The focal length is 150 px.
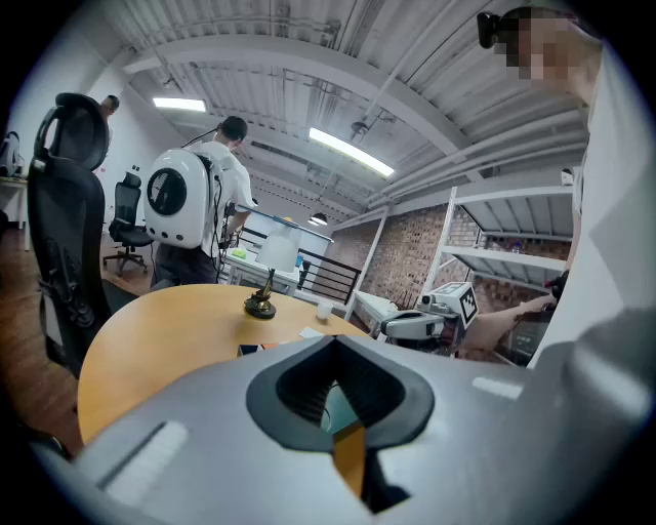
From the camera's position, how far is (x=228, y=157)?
0.697m

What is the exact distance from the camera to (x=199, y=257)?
737 millimetres

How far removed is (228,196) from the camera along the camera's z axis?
2.511ft

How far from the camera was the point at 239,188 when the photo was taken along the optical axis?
0.780 m

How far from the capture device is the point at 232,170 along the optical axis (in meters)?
0.723

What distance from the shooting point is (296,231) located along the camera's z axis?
0.566 m

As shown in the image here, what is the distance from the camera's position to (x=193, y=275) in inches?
28.67

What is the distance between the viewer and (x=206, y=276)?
80.0 centimetres
